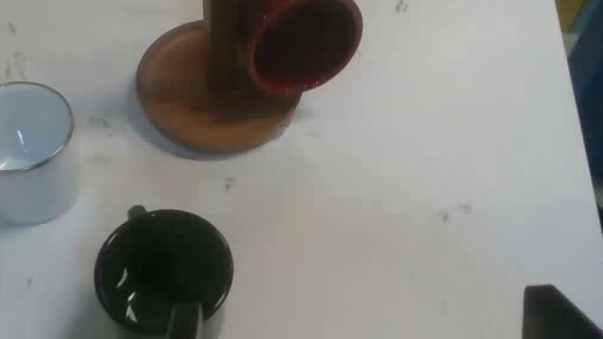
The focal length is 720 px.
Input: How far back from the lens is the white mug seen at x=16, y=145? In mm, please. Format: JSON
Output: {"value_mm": 574}
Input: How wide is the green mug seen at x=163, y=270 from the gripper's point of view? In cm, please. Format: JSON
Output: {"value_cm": 9.0}
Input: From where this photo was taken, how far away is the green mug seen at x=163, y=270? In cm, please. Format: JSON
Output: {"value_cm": 51.7}
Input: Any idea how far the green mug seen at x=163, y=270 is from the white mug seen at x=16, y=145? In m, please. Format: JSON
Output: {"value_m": 0.163}
